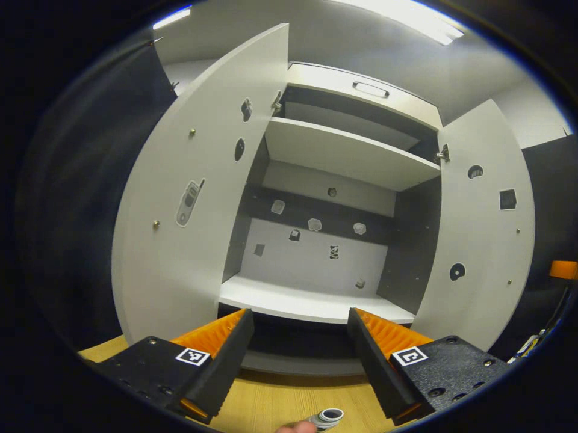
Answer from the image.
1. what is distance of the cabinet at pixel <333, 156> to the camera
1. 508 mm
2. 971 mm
1. 508 mm
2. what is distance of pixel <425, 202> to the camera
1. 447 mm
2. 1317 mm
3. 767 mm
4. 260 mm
1. 447 mm
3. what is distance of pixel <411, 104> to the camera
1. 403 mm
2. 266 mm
1. 403 mm
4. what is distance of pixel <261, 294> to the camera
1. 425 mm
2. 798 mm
1. 425 mm
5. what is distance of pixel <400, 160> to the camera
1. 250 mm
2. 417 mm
2. 417 mm
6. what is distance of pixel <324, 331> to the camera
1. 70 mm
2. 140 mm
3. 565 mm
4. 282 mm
3. 565 mm
